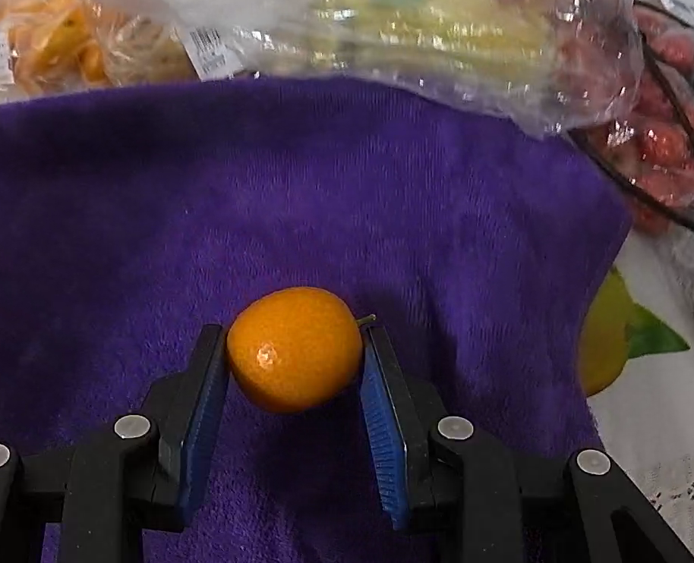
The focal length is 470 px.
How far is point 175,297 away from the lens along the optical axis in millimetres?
148

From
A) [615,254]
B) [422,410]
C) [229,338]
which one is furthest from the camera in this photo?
[615,254]

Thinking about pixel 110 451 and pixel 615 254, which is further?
pixel 615 254

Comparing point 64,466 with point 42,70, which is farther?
point 42,70

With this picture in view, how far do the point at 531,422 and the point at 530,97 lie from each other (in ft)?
0.318

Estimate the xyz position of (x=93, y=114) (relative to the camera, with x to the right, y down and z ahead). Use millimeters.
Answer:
(-102, -66, 161)

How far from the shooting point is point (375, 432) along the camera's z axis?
0.312 ft

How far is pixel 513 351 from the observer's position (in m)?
0.106

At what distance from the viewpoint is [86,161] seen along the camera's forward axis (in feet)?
0.562

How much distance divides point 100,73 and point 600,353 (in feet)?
0.845

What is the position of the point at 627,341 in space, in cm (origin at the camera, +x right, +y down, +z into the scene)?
(9.5, 2.3, 13.7)

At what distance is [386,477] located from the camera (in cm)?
8.2

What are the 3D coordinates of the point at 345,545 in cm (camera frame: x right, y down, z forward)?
(0.1, 6.8, 10.6)

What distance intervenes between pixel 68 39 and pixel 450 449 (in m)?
0.252

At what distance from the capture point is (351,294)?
0.146 meters

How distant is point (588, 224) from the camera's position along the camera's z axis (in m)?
0.143

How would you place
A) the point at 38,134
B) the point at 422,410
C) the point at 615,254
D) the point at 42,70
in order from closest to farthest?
the point at 422,410
the point at 615,254
the point at 38,134
the point at 42,70

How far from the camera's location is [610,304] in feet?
0.473

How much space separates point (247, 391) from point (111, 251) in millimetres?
87

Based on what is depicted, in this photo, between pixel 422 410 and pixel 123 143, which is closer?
pixel 422 410

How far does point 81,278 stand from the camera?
0.150 m

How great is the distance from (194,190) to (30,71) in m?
0.136

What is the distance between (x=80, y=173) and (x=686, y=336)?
0.249 m
